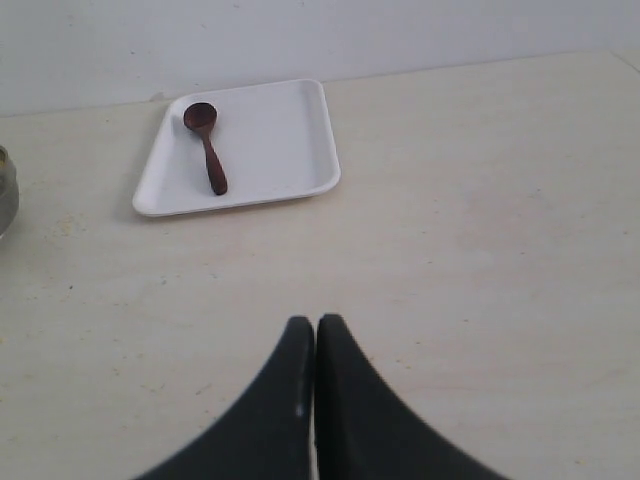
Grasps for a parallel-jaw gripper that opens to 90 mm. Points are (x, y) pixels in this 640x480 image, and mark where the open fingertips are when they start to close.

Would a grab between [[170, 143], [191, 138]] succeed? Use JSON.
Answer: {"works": false, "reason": "finger_hits_object"}

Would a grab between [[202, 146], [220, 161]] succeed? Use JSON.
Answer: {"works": false, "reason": "too_narrow"}

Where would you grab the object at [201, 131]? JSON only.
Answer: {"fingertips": [[194, 151], [222, 145]]}

